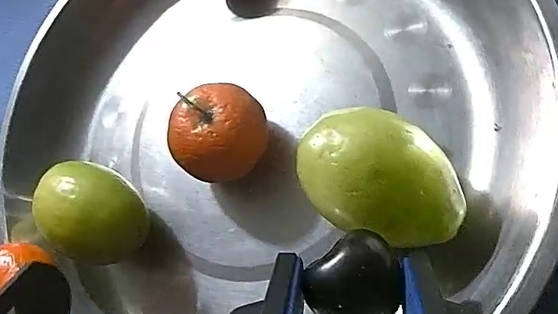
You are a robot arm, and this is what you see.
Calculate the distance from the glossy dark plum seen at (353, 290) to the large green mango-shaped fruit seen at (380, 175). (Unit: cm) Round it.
3 cm
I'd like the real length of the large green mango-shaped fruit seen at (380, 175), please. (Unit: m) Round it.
0.05 m
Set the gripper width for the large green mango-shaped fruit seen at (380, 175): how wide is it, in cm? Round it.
4 cm
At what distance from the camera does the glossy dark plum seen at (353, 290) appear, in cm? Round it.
11 cm
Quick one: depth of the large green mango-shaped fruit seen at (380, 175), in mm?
129 mm
